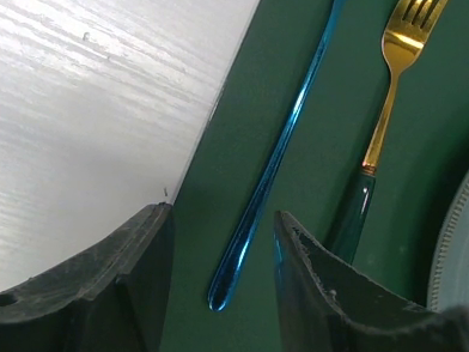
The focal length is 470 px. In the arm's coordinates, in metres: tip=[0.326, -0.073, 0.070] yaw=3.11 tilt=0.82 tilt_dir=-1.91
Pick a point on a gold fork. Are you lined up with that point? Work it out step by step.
Gold fork: at (383, 114)
Where the gripper would land if lowered straight down: (185, 187)
Gap right in the image ≈ 0.097 m
Gap up in the image ≈ 0.032 m
Image right, in the arm's axes = (cos(yaw), sin(yaw)) = (cos(3.11), sin(3.11)) = (-1.000, 0.032)
Image up, in the arm's axes = (-sin(yaw), cos(yaw)) = (-0.032, -1.000)
Move = gap right * image right + gap up * image up = 0.097 * (-1.000, 0.032) + 0.032 * (-0.032, -1.000) = (-0.098, -0.029) m
New position = tip + move = (0.326, -0.073) + (-0.098, -0.029) = (0.228, -0.102) m
Length of the move = sqrt((-0.098)^2 + (-0.029)^2) = 0.102 m
Lined up (within 0.02 m)? 0.102 >= 0.02, so no
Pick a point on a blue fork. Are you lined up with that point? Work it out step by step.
Blue fork: at (303, 95)
Where the gripper would land if lowered straight down: (185, 187)
Gap right in the image ≈ 0.054 m
Gap up in the image ≈ 0.041 m
Image right, in the arm's axes = (cos(yaw), sin(yaw)) = (cos(3.11), sin(3.11)) = (-1.000, 0.032)
Image up, in the arm's axes = (-sin(yaw), cos(yaw)) = (-0.032, -1.000)
Move = gap right * image right + gap up * image up = 0.054 * (-1.000, 0.032) + 0.041 * (-0.032, -1.000) = (-0.055, -0.039) m
New position = tip + move = (0.326, -0.073) + (-0.055, -0.039) = (0.271, -0.112) m
Length of the move = sqrt((-0.055)^2 + (-0.039)^2) = 0.067 m
Lined up (within 0.02 m)? 0.067 >= 0.02, so no
